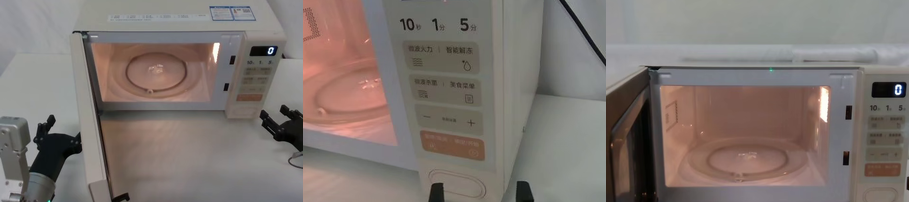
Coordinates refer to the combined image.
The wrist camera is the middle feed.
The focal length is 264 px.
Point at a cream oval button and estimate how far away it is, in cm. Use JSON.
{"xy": [456, 184], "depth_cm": 25.0}
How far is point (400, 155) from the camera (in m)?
0.285
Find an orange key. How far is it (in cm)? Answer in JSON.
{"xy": [452, 145], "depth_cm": 22.6}
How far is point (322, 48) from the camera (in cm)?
52.7
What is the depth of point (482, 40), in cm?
17.2
